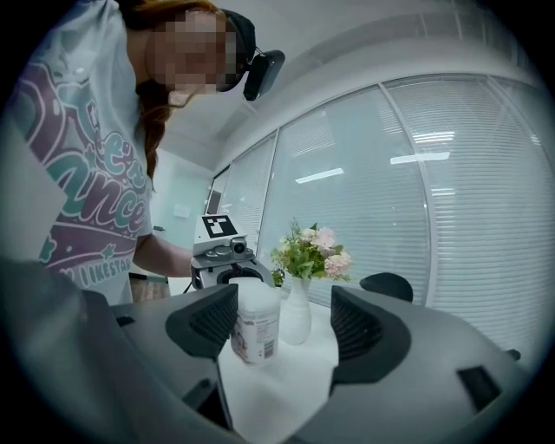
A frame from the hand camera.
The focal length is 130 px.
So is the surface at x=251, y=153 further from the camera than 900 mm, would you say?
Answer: Yes
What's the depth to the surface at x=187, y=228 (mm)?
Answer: 2290
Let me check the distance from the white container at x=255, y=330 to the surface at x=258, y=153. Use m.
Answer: 1.718
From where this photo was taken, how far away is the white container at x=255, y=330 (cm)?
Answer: 10.3
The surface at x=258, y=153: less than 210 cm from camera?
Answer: Yes
